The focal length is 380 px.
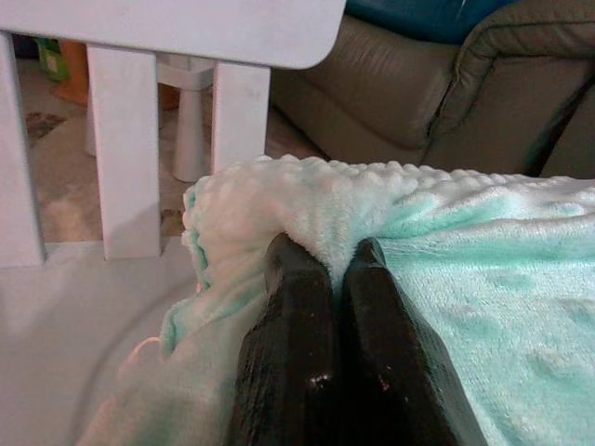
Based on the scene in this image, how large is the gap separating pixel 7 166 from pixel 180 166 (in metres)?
0.708

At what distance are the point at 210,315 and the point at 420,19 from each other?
95.4 cm

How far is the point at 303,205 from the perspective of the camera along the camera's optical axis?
9.5 cm

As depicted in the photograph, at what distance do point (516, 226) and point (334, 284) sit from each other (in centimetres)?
7.2

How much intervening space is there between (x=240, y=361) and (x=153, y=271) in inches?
11.43

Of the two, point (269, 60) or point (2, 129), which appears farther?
point (269, 60)

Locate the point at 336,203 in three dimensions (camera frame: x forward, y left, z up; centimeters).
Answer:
(9.4, -0.9, 0.4)

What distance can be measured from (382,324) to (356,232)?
0.030 m

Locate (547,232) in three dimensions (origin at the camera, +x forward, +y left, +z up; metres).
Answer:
(0.116, -0.077, -0.004)

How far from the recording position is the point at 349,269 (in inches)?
3.05

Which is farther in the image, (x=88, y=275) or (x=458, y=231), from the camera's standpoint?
(x=88, y=275)

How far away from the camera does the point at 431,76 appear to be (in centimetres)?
78.2

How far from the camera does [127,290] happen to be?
1.022ft

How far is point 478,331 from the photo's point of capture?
0.310ft

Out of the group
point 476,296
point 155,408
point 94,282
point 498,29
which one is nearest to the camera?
point 155,408

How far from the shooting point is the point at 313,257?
3.20 inches

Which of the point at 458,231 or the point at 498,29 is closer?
the point at 458,231

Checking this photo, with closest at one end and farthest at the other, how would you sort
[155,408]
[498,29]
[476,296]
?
[155,408] < [476,296] < [498,29]

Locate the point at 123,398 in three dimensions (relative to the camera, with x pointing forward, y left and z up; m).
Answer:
(0.073, 0.035, -0.035)

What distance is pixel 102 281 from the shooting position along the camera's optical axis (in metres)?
0.314

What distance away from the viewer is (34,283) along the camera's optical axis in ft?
0.984

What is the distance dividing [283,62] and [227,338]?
28.3cm

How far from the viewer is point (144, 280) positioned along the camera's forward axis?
323mm
